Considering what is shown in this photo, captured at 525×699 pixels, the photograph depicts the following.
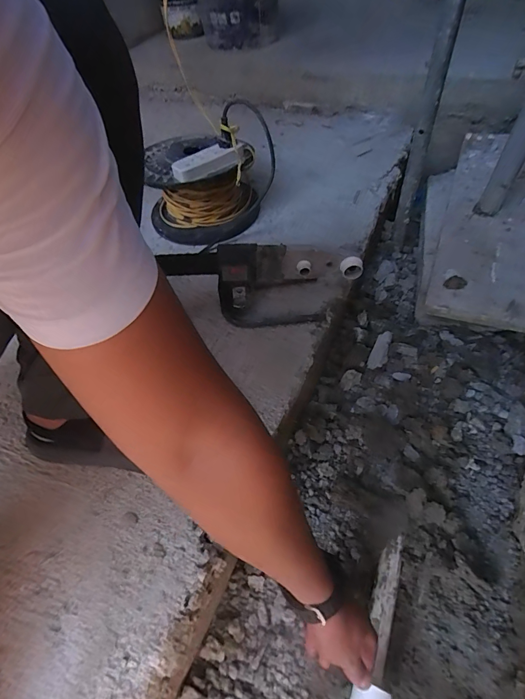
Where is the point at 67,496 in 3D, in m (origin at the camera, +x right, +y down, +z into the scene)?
(-0.253, 0.191, 0.493)

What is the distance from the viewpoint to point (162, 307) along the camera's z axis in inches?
9.25

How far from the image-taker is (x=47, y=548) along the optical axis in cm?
45.4

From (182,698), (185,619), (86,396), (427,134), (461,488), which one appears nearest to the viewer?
(86,396)

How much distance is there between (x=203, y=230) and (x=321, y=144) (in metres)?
0.516

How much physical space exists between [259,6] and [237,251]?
115.1 centimetres

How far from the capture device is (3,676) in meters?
0.384

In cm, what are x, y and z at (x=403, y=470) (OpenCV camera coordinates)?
(21.8, 18.7, 58.6)

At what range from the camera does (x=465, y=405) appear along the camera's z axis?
2.165ft

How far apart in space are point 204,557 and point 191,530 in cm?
3.3

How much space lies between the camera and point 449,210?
79.5 centimetres

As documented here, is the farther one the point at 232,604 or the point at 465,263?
the point at 465,263

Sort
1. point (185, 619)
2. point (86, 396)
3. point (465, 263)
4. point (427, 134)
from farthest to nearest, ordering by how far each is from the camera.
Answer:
point (427, 134) > point (465, 263) > point (185, 619) > point (86, 396)

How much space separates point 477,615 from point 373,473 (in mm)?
214

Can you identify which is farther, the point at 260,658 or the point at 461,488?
the point at 461,488

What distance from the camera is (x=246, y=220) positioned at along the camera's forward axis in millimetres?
814

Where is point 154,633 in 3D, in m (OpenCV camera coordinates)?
(-0.112, 0.296, 0.396)

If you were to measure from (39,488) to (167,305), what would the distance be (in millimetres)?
411

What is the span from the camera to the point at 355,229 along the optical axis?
31.47 inches

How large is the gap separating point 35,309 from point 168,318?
2.93 inches

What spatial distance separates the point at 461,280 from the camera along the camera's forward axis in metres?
0.650

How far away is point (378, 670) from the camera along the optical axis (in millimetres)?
487
